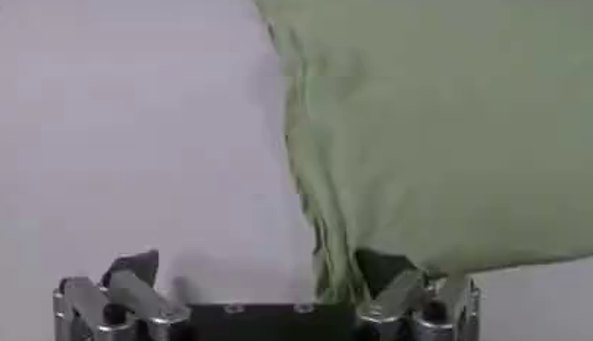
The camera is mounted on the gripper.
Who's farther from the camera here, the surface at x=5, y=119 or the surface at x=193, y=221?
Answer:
surface at x=5, y=119
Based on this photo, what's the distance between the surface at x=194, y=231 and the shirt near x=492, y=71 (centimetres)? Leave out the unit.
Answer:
23.9
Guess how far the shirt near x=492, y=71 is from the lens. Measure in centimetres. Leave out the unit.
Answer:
35.7
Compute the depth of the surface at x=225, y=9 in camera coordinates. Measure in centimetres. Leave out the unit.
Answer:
47.4
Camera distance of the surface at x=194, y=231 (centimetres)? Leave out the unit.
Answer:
25.7
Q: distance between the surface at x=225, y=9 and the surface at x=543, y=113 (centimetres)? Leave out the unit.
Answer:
29.9
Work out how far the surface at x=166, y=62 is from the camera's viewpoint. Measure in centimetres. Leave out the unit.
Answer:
40.0
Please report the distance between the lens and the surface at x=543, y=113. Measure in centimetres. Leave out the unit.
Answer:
31.8
